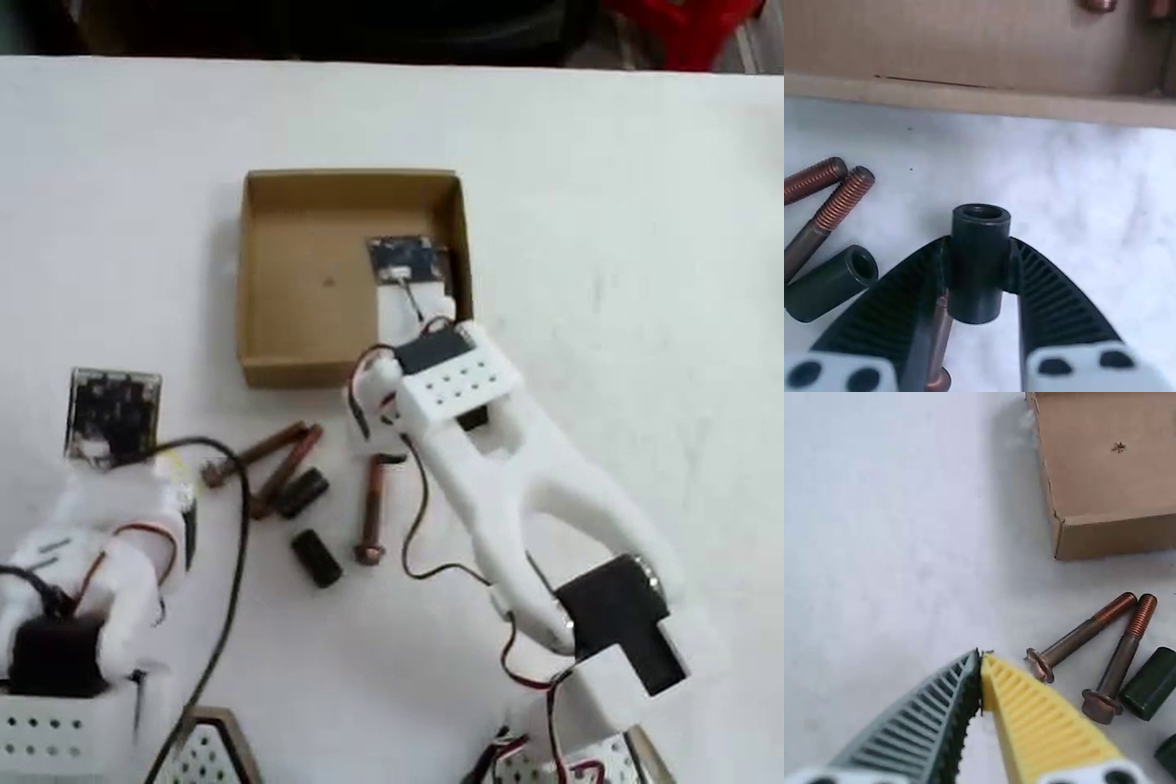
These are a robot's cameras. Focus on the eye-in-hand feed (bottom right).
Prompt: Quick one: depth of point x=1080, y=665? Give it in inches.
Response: About 7.8 in from the camera.

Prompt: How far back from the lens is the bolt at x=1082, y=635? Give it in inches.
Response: Around 7.8 in.

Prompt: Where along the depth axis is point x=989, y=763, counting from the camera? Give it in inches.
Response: Maybe 7.2 in.

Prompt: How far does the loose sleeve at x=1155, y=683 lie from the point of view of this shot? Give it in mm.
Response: Close to 175 mm.

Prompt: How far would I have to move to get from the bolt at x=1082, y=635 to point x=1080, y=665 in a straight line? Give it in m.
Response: Estimated: 0.016 m.

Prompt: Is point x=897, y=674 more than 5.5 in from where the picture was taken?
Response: yep

